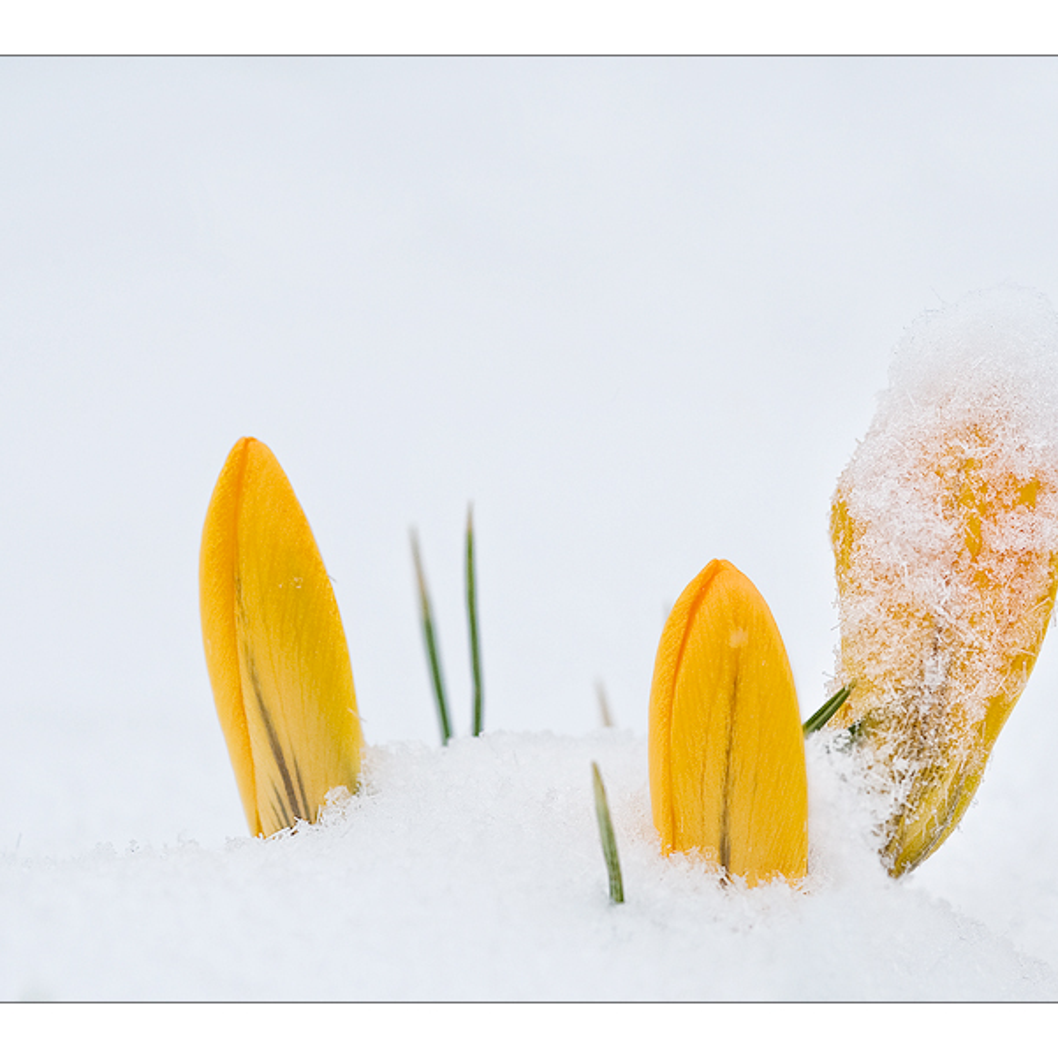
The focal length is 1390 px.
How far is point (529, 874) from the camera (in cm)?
11.1
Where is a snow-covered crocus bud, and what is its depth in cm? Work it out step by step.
Location: (956, 548)
Edge pixels: (898, 875), (1004, 289)
Size in the image = √((1004 - 898)² + (875 - 289)²) = 596 px
Real size ≈ 5.0 cm
Depth = focal length × real size / size in the image = 1390 × 5.0 / 596 = 11.7 cm
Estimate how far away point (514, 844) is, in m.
0.12
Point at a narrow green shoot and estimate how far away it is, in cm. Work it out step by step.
Location: (474, 627)
Edge pixels: (469, 504), (477, 736)
Size in the image = √((477 - 469)² + (736 - 504)²) = 232 px
Real size ≈ 2.3 cm
Depth = focal length × real size / size in the image = 1390 × 2.3 / 232 = 13.8 cm
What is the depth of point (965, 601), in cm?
11.5
